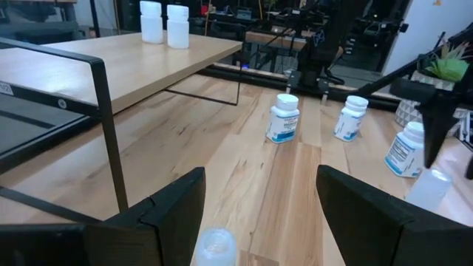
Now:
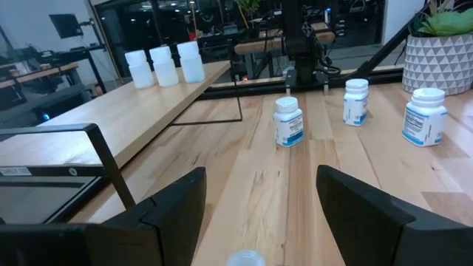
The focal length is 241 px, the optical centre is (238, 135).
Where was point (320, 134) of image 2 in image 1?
[309, 139]
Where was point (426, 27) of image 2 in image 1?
[433, 67]
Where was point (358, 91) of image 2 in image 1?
[356, 109]
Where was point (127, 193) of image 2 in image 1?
[114, 141]
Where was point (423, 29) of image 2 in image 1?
[430, 69]
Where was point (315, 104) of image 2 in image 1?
[310, 110]
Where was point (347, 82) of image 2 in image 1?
[349, 97]
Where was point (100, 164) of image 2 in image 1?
[95, 103]
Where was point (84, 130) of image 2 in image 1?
[89, 62]
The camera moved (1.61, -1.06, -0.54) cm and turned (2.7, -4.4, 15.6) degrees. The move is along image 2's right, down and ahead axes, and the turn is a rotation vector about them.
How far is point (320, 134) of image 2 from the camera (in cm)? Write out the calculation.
Same point in image 1: (309, 139)
Lens distortion: small
Corrected for the turn = (309, 139) rotated by (-2.7, 4.4, -15.6) degrees = (329, 128)
Disparity in x = 329 - 320 = 9 px, too small to triangulate
Estimated depth ≈ 47.1 cm
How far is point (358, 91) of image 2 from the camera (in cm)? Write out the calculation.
Same point in image 1: (356, 109)
Lens distortion: small
Corrected for the turn = (356, 109) rotated by (-2.7, 4.4, -15.6) degrees = (368, 85)
Disparity in x = 368 - 358 = 10 px
Pixels from centre = 368 - 238 = 130 px
Depth = (focal length · move right - pixels from centre · move ahead) / disparity = (241 · 1.61 - 130 · (-0.54)) / 10 = (388.01 - (-70.2)) / 10 = 458.21 / 10 = 45.8 cm
